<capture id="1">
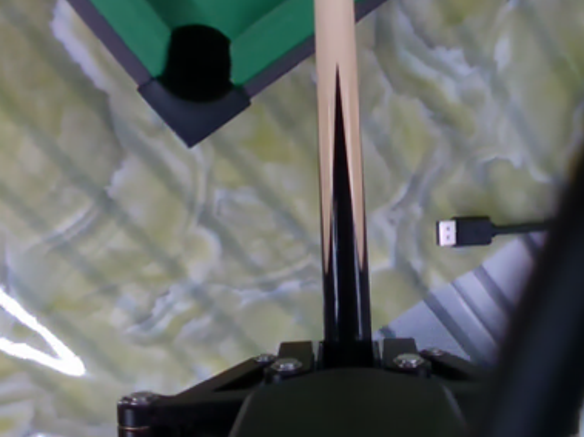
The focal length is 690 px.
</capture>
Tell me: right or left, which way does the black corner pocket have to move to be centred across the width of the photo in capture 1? Right
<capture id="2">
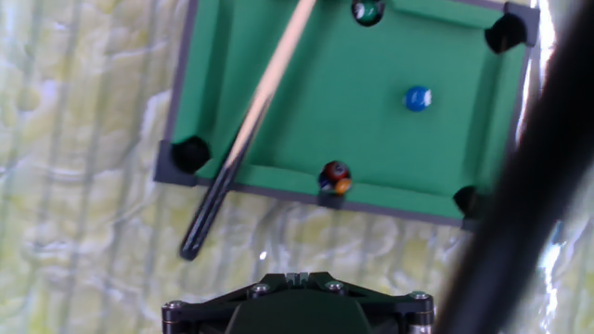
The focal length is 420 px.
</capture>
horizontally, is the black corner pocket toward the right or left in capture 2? Right
